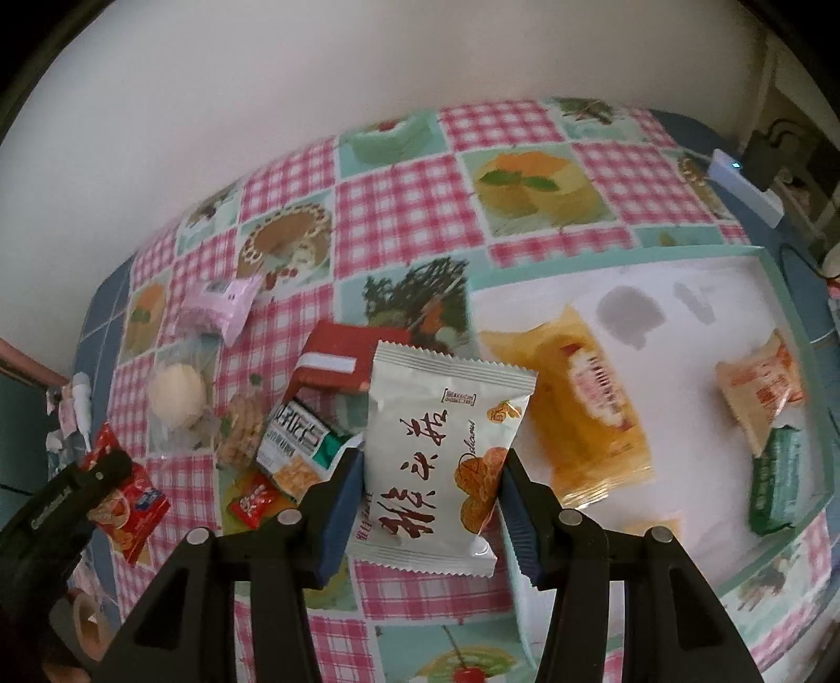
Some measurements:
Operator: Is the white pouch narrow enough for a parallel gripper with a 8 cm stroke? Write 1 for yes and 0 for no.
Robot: 1
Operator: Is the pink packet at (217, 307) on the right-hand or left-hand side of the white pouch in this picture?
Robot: left
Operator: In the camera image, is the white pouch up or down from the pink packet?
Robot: down
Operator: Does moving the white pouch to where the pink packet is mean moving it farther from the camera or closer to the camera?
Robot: farther
